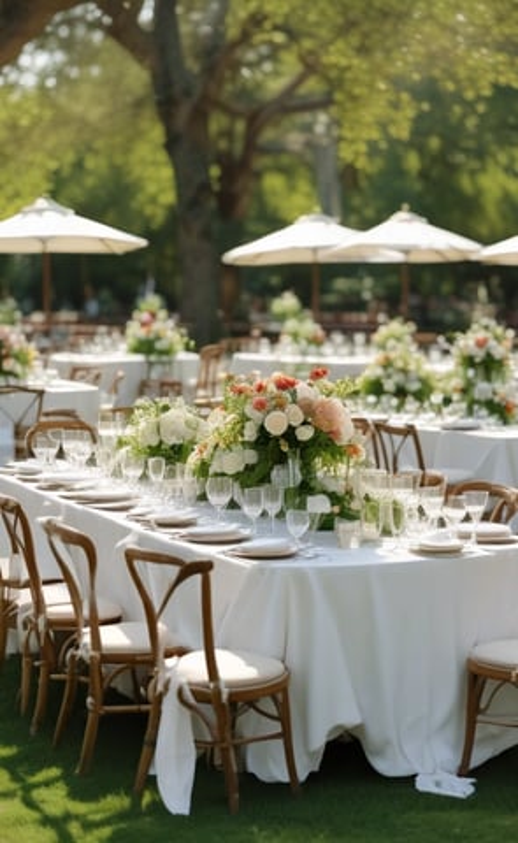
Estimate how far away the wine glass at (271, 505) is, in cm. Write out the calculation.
Opposite edges: (272, 484), (272, 533)
True size ≈ 21.1 cm
Apparent size = 533 − 484 = 49 px
Focal length ≈ 1660 px
Distance = focal length × true size / apparent size = 1660 × 21.1 / 49 = 714.8 cm
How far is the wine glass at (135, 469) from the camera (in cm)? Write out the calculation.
Opposite edges: (124, 448), (136, 486)
True size ≈ 19.9 cm
Apparent size = √((136 − 124)² + (486 − 448)²) = 40 px
Distance = focal length × true size / apparent size = 1660 × 19.9 / 40 = 825.9 cm
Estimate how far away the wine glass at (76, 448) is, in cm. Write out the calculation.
Opposite edges: (77, 431), (77, 465)
True size ≈ 18.5 cm
Apparent size = 465 − 431 = 34 px
Distance = focal length × true size / apparent size = 1660 × 18.5 / 34 = 903.2 cm
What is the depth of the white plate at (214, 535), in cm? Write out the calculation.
Opposite edges: (179, 535), (250, 535)
True size ≈ 30.0 cm
Apparent size = 250 − 179 = 71 px
Distance = focal length × true size / apparent size = 1660 × 30.0 / 71 = 701.4 cm
